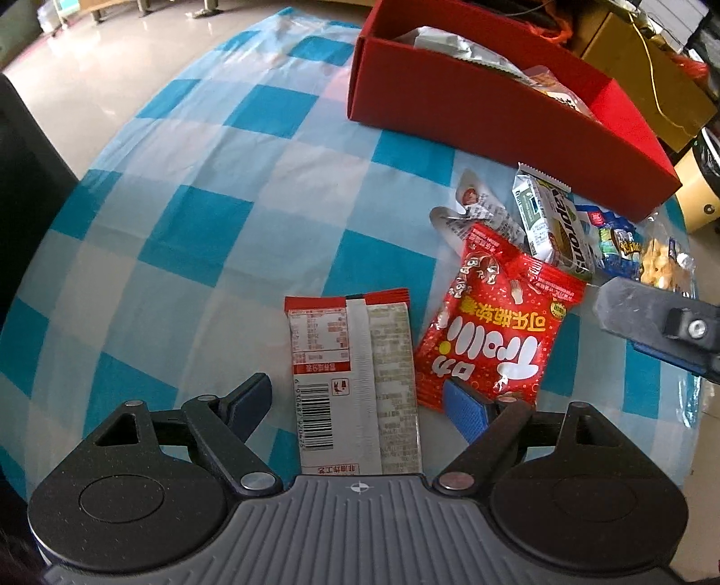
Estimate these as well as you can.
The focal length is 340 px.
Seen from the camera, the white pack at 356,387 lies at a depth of 0.16 m.
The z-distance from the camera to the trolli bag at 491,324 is 0.16 m.
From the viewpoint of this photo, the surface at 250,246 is 0.18 m away.
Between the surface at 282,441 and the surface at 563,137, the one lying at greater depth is the surface at 563,137.
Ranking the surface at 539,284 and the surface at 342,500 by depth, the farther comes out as the surface at 539,284.
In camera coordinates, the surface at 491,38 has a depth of 0.25 m.
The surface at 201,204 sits 0.18 m from the camera.
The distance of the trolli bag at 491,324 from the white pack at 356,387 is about 0.08 m.
